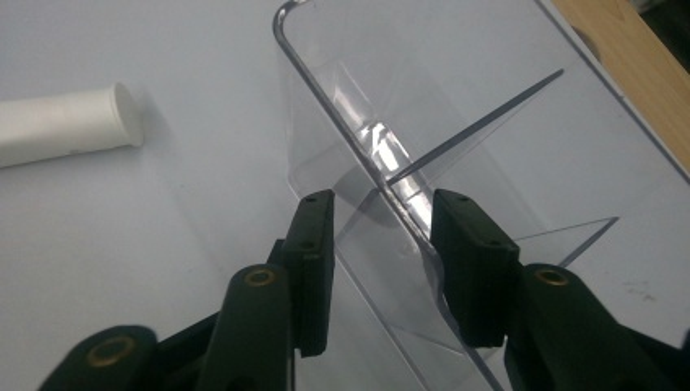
Let me know the depth of point (409, 36).
[a] 21 cm [b] 34 cm

a

whats closer to the camera point (606, 219) or point (212, 178)
[a] point (212, 178) [b] point (606, 219)

a

Which is farther from the spot the photo was taken from, point (121, 287) or point (557, 204)?
[a] point (121, 287) [b] point (557, 204)

b

depth of point (186, 186)
[a] 16 cm [b] 8 cm

a

